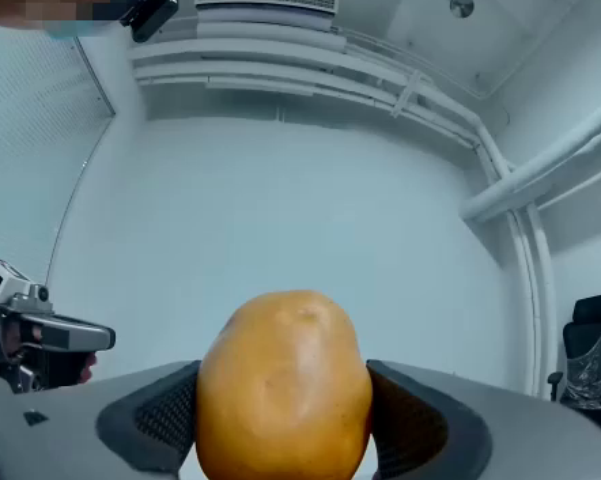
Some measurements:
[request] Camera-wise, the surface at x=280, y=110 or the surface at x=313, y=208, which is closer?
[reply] The surface at x=313, y=208
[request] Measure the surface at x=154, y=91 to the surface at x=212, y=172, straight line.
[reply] 123 centimeters
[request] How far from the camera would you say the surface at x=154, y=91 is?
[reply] 146 centimeters
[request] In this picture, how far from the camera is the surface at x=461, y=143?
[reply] 161 centimeters
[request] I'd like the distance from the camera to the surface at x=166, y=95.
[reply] 150 centimeters
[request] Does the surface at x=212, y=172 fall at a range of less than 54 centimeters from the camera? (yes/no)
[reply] No
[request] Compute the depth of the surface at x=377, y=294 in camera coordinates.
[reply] 120 centimeters
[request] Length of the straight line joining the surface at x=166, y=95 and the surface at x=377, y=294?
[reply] 241 centimeters
